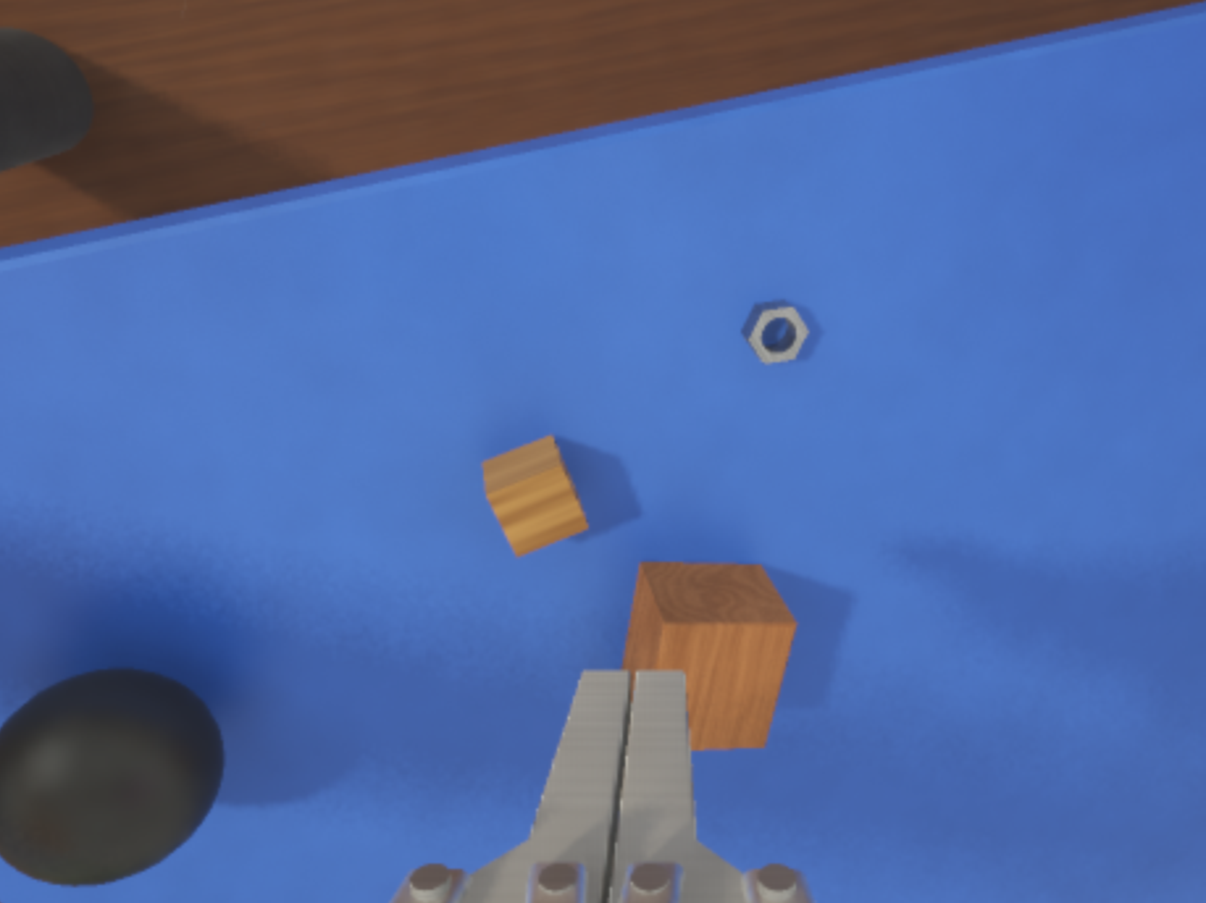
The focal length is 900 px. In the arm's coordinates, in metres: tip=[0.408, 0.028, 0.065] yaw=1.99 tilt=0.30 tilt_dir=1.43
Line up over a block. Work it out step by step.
Block: at (534, 497)
Going straight down, the gripper lands at: (554, 431)
Gap right in the picture: about -0.009 m
Gap up in the picture: about -0.009 m
Picture right, in the arm's axes = (cos(yaw), sin(yaw)) = (cos(1.99), sin(1.99)) = (-0.407, 0.913)
Picture up, in the arm's axes = (-sin(yaw), cos(yaw)) = (-0.913, -0.407)
Move = gap right * picture right + gap up * picture up = -0.009 * (-0.407, 0.913) + (-0.009) * (-0.913, -0.407) = (0.012, -0.005) m
Goal = tip + move = (0.408, 0.028) + (0.012, -0.005) = (0.420, 0.023) m
Length of the move = sqrt(0.012^2 + (-0.005)^2) = 0.013 m
Lined up before moving (within 0.02 m)? 0.013 < 0.02, so yes
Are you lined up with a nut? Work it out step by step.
Nut: at (789, 337)
Going straight down, the gripper lands at: (554, 431)
Gap right in the picture: about 0.070 m
Gap up in the picture: about 0.026 m
Picture right, in the arm's axes = (cos(yaw), sin(yaw)) = (cos(1.99), sin(1.99)) = (-0.407, 0.913)
Picture up, in the arm's axes = (-sin(yaw), cos(yaw)) = (-0.913, -0.407)
Move = gap right * picture right + gap up * picture up = 0.070 * (-0.407, 0.913) + 0.026 * (-0.913, -0.407) = (-0.052, 0.053) m
Goal = tip + move = (0.408, 0.028) + (-0.052, 0.053) = (0.356, 0.081) m
Length of the move = sqrt((-0.052)^2 + 0.053^2) = 0.074 m
Lined up (within 0.02 m)? 0.074 >= 0.02, so no
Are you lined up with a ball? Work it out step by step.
Ball: at (98, 778)
Going straight down, the gripper lands at: (554, 431)
Gap right in the picture: about -0.122 m
Gap up in the picture: about -0.060 m
Picture right, in the arm's axes = (cos(yaw), sin(yaw)) = (cos(1.99), sin(1.99)) = (-0.407, 0.913)
Picture up, in the arm's axes = (-sin(yaw), cos(yaw)) = (-0.913, -0.407)
Move = gap right * picture right + gap up * picture up = -0.122 * (-0.407, 0.913) + (-0.060) * (-0.913, -0.407) = (0.104, -0.087) m
Goal = tip + move = (0.408, 0.028) + (0.104, -0.087) = (0.512, -0.059) m
Length of the move = sqrt(0.104^2 + (-0.087)^2) = 0.136 m
Lined up (within 0.02 m)? 0.136 >= 0.02, so no
